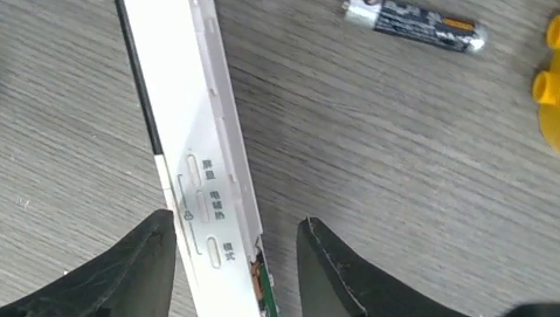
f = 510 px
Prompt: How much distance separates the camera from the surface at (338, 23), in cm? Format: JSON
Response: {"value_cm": 16.3}

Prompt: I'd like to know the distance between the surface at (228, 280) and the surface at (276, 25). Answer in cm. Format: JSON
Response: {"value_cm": 8.3}

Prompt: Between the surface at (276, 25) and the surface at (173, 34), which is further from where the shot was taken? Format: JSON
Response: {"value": "surface at (276, 25)"}

